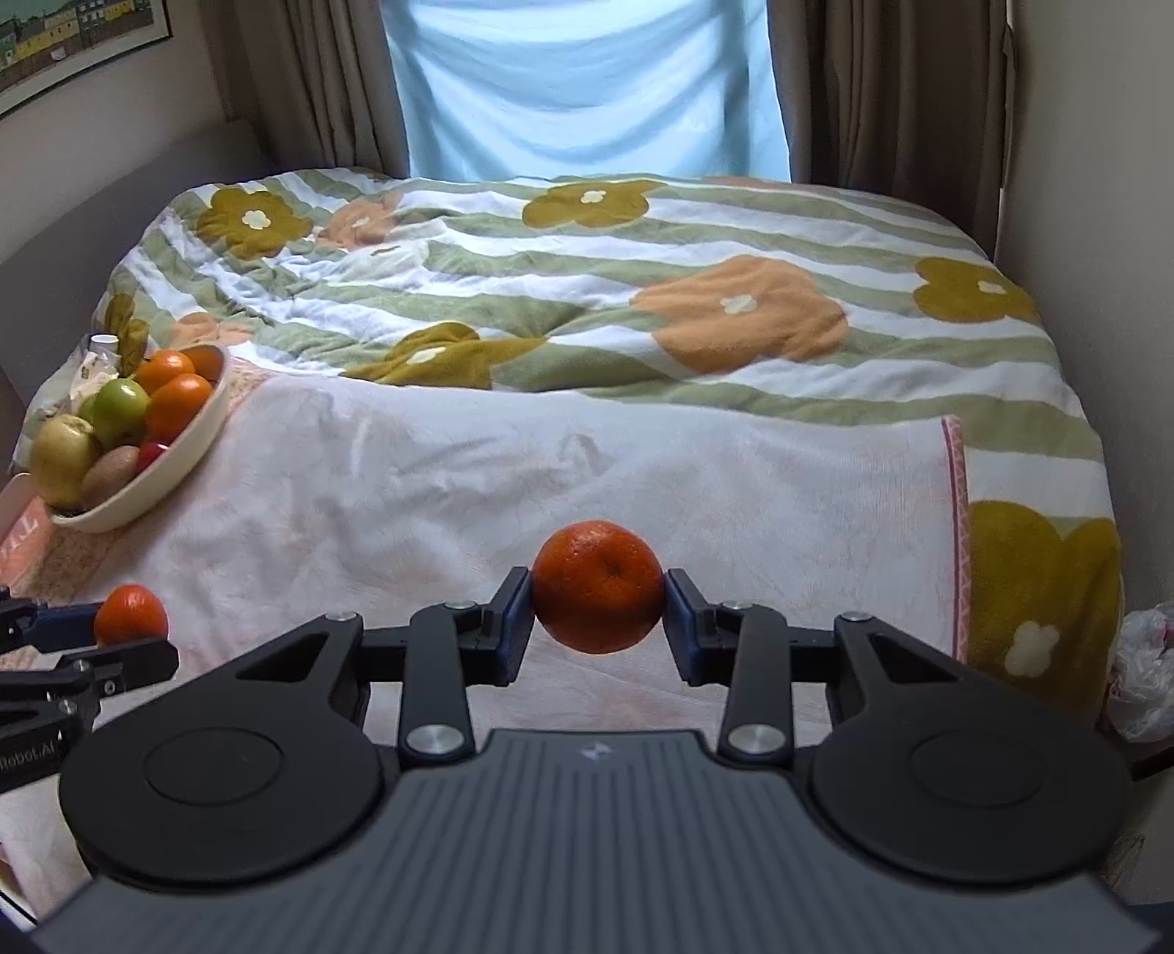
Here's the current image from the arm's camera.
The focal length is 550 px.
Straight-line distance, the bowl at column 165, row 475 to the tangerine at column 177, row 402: 5 centimetres.
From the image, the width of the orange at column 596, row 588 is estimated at 3 centimetres.
